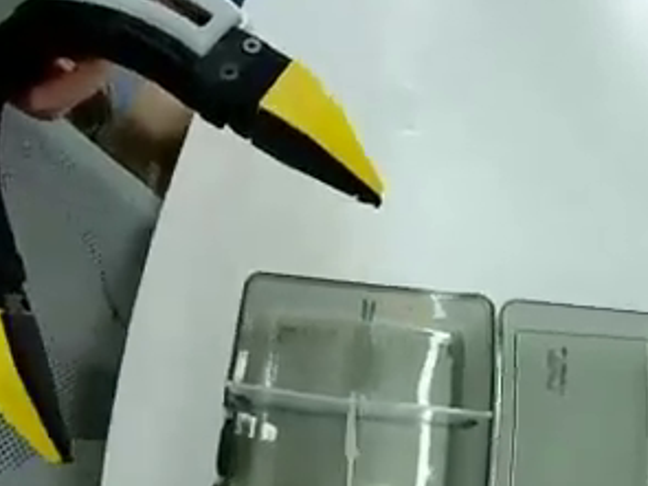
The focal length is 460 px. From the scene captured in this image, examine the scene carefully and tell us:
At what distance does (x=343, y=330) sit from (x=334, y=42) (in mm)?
243

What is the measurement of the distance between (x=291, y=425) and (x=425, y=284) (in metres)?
0.11

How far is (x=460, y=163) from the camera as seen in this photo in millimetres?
296

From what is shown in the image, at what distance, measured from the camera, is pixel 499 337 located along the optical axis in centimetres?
19.9

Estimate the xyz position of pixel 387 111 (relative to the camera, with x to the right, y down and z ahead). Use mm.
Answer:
(45, -95, 320)

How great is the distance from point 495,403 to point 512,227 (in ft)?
0.42

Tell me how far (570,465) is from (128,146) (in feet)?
2.24

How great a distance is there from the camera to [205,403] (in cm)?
23.0

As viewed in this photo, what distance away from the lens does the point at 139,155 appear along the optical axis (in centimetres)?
64.9

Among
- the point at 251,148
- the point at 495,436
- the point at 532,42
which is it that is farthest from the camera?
the point at 532,42

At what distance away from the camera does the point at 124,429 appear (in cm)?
22.4

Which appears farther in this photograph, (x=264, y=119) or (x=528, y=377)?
(x=528, y=377)

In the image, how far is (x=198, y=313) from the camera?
0.26 meters

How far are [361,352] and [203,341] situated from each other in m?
0.09

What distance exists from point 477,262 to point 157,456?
0.694 feet

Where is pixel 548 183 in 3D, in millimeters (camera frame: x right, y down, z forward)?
(151, -44, 288)

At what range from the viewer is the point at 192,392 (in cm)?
23.3

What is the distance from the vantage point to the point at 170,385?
9.26 inches

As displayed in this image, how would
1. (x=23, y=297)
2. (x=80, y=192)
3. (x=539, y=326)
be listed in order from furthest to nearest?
(x=80, y=192) → (x=539, y=326) → (x=23, y=297)

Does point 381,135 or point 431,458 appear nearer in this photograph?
point 431,458

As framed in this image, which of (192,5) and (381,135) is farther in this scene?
(381,135)

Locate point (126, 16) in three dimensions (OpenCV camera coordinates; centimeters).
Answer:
(-5.9, -7.0, 12.0)

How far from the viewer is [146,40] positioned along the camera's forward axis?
12.2cm
